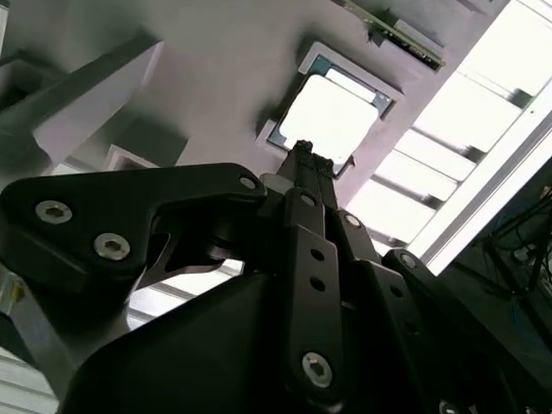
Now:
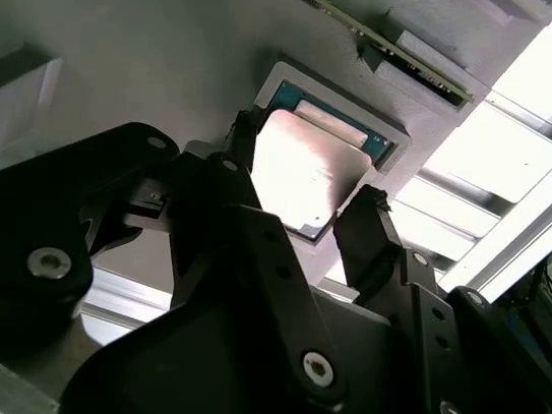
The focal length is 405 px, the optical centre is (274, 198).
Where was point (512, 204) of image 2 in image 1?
[484, 153]
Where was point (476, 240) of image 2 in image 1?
[458, 183]
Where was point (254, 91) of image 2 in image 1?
[297, 62]
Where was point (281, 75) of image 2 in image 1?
[316, 51]
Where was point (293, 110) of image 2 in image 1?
[324, 75]
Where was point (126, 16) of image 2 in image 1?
[212, 11]
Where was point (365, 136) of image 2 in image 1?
[374, 95]
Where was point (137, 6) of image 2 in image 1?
[220, 4]
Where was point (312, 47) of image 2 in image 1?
[337, 32]
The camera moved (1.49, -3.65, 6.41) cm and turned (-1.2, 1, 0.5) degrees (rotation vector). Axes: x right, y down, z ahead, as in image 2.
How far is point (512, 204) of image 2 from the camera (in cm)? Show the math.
Match in image 1: (484, 153)
Lens distortion: small
Without the rotation = (484, 153) rotated by (1.2, -1, -0.5) degrees = (475, 143)
Disparity in y = 143 - 204 = -61 px
Pixels from centre = 143 - 198 = -55 px
Depth = (focal length · move down - pixels from centre · move ahead) / disparity = (405 · (-3.65) - (-55) · 6.41) / (-61) = (-1478.25 - (-352.55)) / (-61) = -1125.7 / (-61) = 18.5 cm
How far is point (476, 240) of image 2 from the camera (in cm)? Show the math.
Match in image 1: (458, 183)
Lens distortion: small
Without the rotation = (458, 183) rotated by (1.2, -1, -0.5) degrees = (450, 173)
Disparity in y = 173 - 240 = -67 px
Pixels from centre = 173 - 198 = -25 px
Depth = (focal length · move down - pixels from centre · move ahead) / disparity = (405 · (-3.65) - (-25) · 6.41) / (-67) = (-1478.25 - (-160.25)) / (-67) = -1318 / (-67) = 19.7 cm
